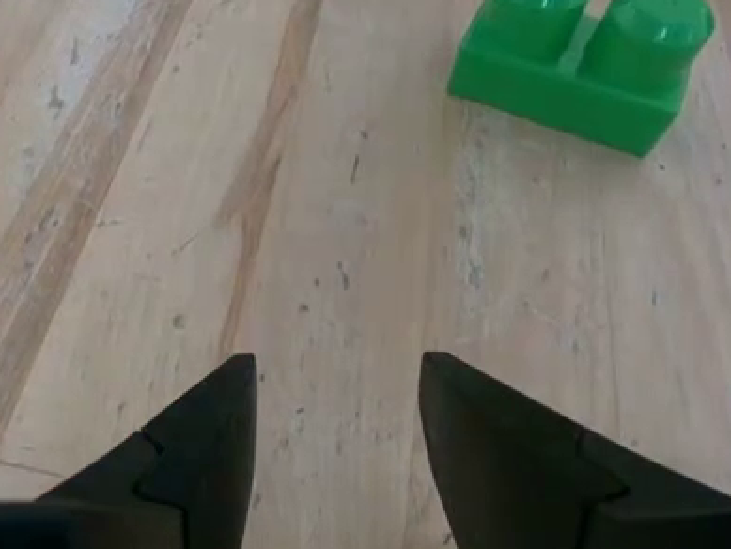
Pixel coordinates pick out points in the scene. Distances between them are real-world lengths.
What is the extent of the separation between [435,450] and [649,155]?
0.453ft

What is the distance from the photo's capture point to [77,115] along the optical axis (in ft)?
0.600

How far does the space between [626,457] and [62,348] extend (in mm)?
126

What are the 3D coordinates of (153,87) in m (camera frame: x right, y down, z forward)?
(-0.070, -0.061, 0.192)

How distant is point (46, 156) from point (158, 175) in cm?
3.6

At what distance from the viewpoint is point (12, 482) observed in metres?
0.126

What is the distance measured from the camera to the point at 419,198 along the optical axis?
7.08 inches

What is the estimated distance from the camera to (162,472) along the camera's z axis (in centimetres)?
6.1

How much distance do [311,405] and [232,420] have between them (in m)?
0.068

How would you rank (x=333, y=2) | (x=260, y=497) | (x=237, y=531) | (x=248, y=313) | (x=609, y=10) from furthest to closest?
(x=333, y=2) > (x=609, y=10) > (x=248, y=313) > (x=260, y=497) > (x=237, y=531)

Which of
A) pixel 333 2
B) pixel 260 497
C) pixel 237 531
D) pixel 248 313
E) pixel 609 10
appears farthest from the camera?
pixel 333 2

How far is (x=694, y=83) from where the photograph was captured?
0.216m

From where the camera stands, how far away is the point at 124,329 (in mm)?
148

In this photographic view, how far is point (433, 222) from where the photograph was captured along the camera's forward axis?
0.577ft

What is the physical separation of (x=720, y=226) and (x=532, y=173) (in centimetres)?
5.2

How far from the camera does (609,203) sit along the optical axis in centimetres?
18.6

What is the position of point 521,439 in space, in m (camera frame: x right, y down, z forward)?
(0.018, 0.019, 0.075)

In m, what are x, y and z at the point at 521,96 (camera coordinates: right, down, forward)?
(0.047, -0.054, 0.195)

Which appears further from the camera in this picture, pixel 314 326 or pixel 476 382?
pixel 314 326

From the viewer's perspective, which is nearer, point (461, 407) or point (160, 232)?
point (461, 407)

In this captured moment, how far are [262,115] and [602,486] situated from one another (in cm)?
15.5

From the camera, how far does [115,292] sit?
153mm
